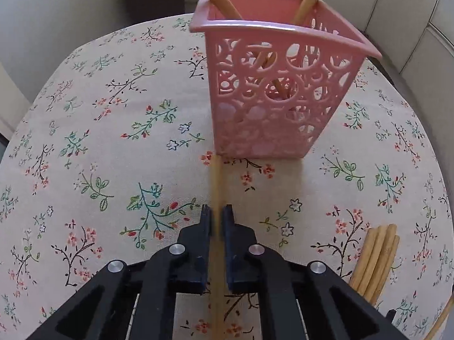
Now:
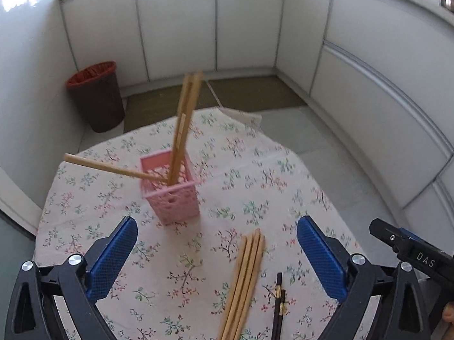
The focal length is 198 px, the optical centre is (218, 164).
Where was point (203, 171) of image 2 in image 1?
hidden
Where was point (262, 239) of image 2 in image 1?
[396, 244]
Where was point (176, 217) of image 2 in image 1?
[257, 147]
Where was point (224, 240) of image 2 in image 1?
[341, 230]
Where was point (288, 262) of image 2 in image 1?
[406, 291]
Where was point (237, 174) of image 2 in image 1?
[363, 111]
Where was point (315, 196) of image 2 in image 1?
[442, 191]
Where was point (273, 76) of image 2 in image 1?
hidden
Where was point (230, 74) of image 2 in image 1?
hidden
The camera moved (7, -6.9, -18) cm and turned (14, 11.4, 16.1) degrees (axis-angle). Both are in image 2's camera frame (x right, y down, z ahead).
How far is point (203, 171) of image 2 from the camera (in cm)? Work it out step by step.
In image 1: hidden, so can't triangulate
Estimated depth ≈ 39.2 cm
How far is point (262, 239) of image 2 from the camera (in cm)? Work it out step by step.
In image 1: (396, 244)
Lens distortion: too large to triangulate
Estimated depth ≈ 29.7 cm
